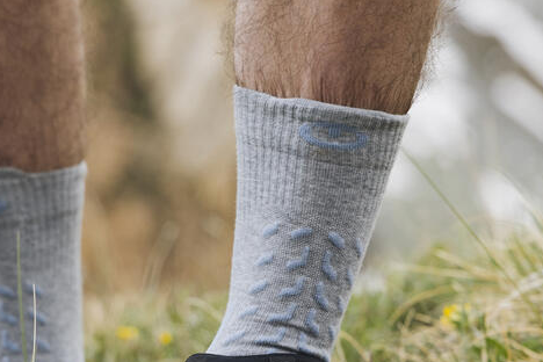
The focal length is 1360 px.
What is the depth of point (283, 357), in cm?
78.2
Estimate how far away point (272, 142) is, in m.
0.800
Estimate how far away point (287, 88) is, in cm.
79.9
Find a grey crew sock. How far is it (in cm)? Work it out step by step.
Location: (301, 219)
Opposite edges: (270, 352), (326, 103)
Apparent size = sqrt((326 - 270)**2 + (352 - 103)**2) = 255 px
Real size ~ 14.8 cm
Distance = focal length * real size / apparent size = 1360 * 14.8 / 255 = 78.9 cm
